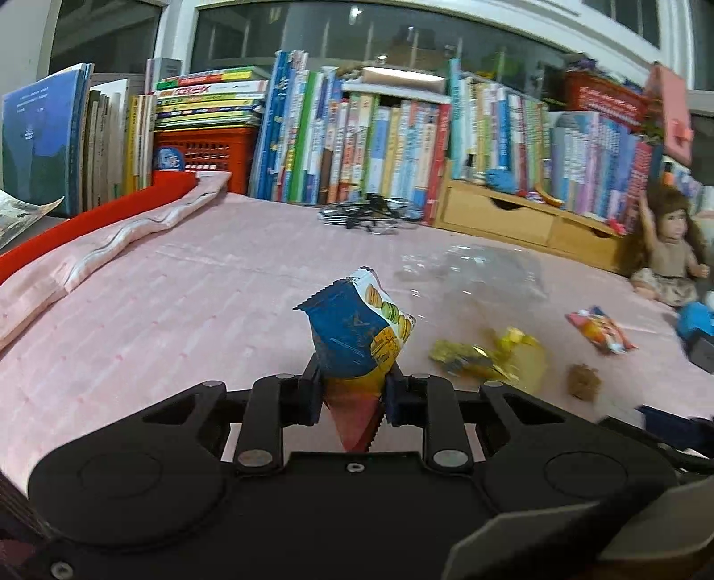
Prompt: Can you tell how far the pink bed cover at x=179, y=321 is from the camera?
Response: ~24.2 cm

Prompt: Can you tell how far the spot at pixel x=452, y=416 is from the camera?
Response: ~7.6 cm

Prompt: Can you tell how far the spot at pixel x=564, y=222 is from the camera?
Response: ~56.7 cm

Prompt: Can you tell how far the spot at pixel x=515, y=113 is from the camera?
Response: ~55.4 cm

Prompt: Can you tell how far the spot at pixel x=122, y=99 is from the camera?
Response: ~40.6 cm

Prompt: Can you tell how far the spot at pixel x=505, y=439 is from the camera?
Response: ~6.3 cm

